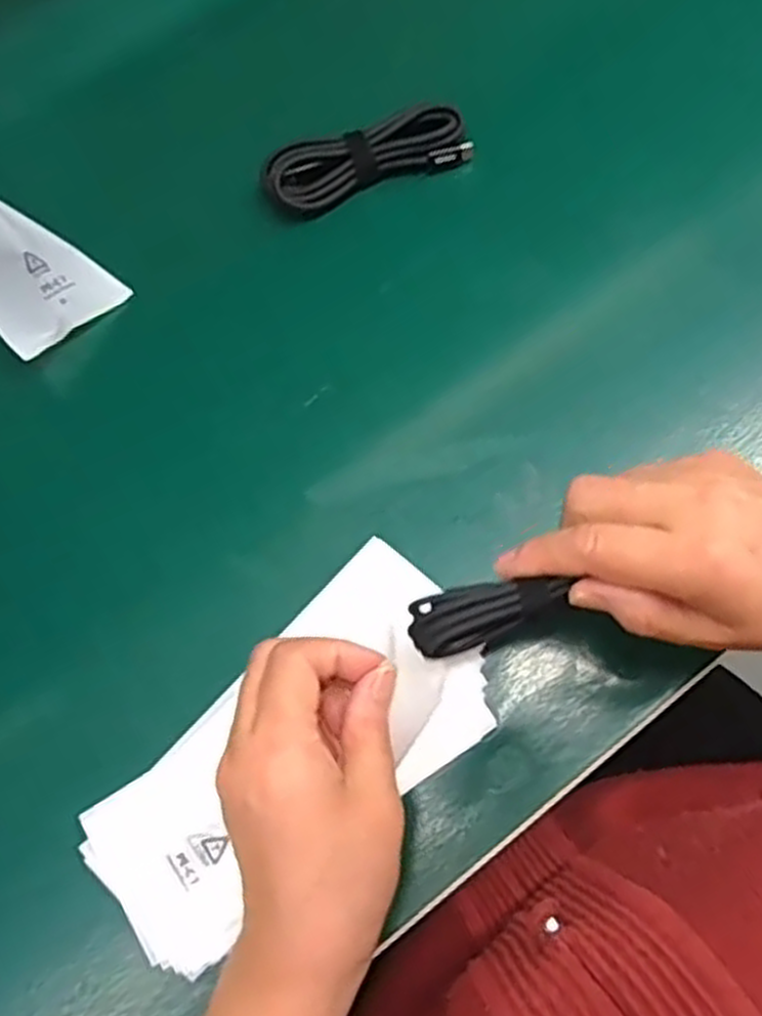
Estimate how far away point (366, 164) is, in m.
0.43
